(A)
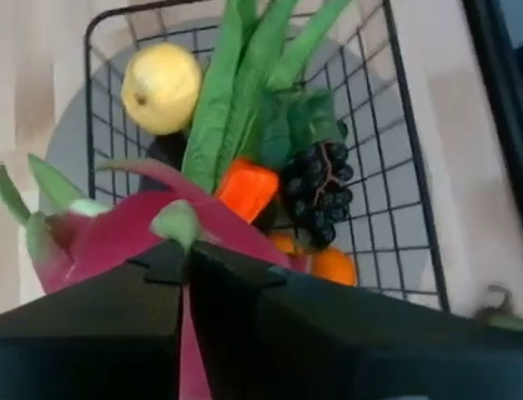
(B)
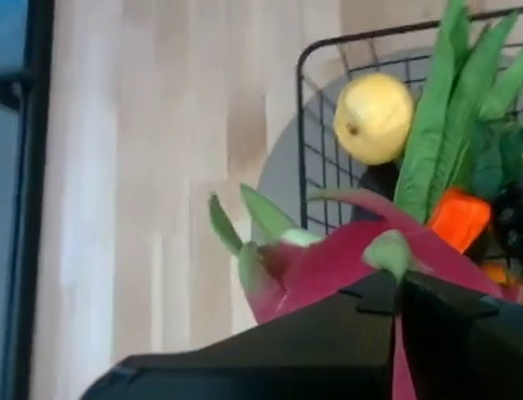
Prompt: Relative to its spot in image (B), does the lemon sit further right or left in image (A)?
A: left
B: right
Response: A: left

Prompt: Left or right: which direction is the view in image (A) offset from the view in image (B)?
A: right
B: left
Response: A: right

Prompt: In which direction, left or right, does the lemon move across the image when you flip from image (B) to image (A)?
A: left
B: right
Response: A: left

